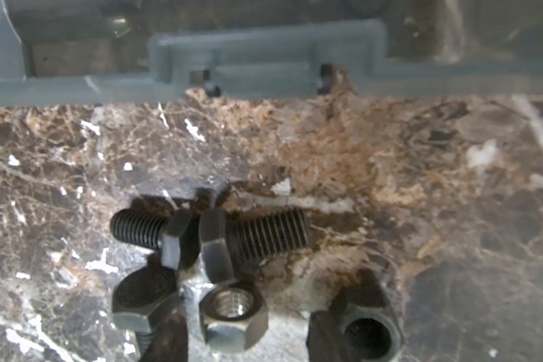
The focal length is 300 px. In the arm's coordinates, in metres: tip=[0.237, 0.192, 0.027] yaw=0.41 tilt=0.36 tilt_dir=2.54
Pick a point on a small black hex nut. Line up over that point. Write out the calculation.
Small black hex nut: pixel (234, 322)
Where the gripper would land: (249, 330)
Gap right in the image ≈ -0.005 m
Gap up in the image ≈ 0.003 m
Image right, in the arm's axes = (cos(yaw), sin(yaw)) = (cos(0.41), sin(0.41)) = (0.917, 0.399)
Image up, in the arm's axes = (-sin(yaw), cos(yaw)) = (-0.399, 0.917)
Move = gap right × image right + gap up × image up = -0.005 × (0.917, 0.399) + 0.003 × (-0.399, 0.917) = (-0.006, 0.001) m
Goal = tip + move = (0.237, 0.192) + (-0.006, 0.001) = (0.231, 0.193) m
Distance to move = √((-0.006)² + 0.001²) = 0.006 m
Already lined up (within 0.02 m)? 0.006 < 0.02, so yes
